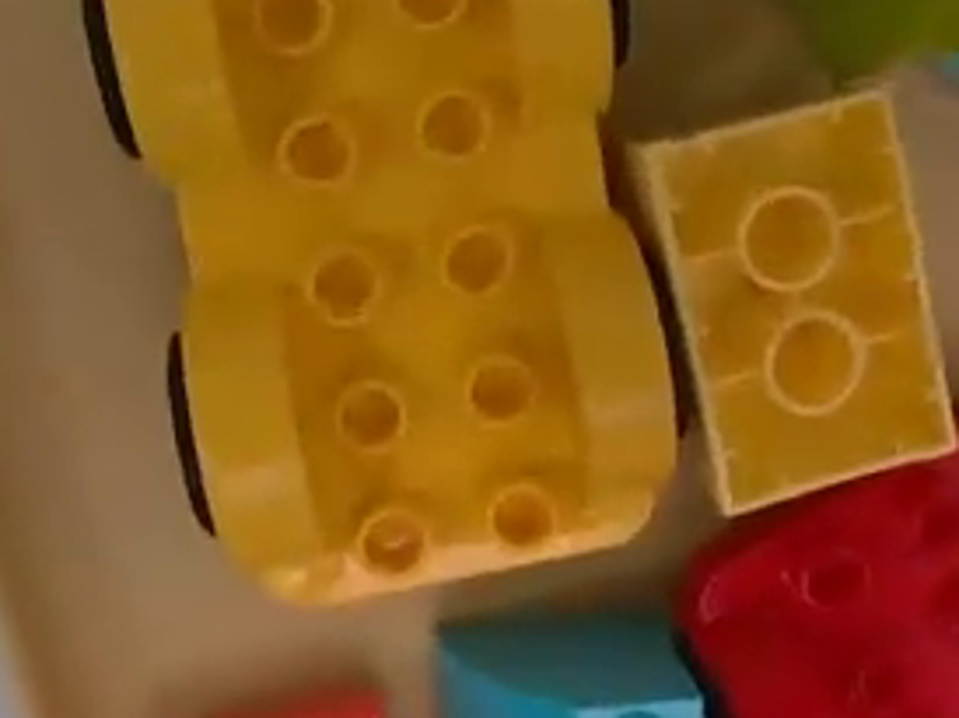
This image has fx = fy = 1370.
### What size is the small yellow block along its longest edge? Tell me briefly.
close to 47 mm

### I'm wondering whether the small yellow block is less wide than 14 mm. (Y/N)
N

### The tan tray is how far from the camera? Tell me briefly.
Looks like 186 mm.

